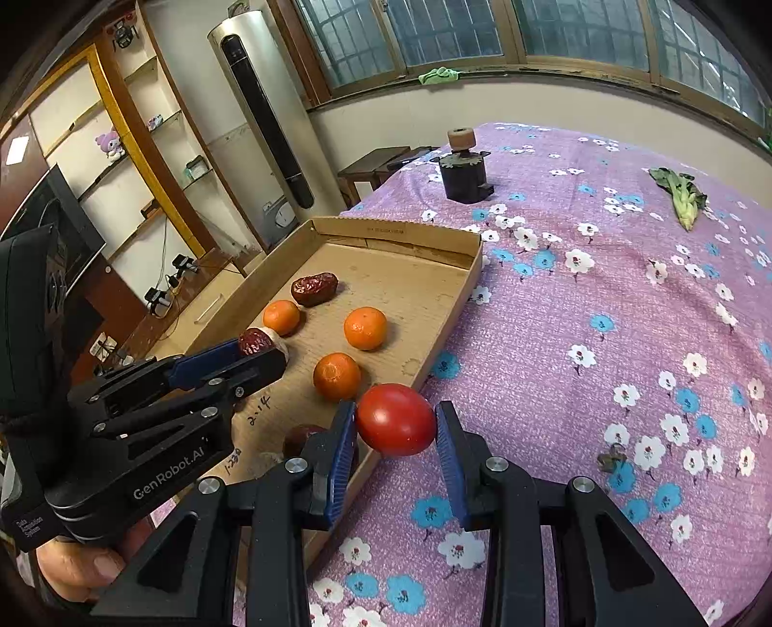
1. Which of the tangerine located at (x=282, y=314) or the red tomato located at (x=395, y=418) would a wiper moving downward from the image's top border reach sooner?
the tangerine
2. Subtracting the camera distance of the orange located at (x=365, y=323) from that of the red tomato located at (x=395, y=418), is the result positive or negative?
negative
